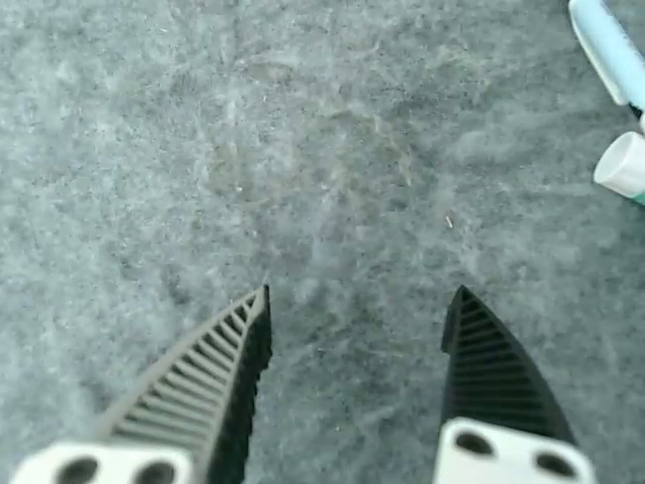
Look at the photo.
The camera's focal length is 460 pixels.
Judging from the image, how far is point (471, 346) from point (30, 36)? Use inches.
7.2 inches

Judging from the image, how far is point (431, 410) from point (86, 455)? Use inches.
4.6 inches

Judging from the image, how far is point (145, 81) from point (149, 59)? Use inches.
0.3 inches

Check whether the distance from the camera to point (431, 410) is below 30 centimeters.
Yep

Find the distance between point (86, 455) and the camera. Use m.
0.075 meters

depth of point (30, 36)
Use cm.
16.8 centimeters

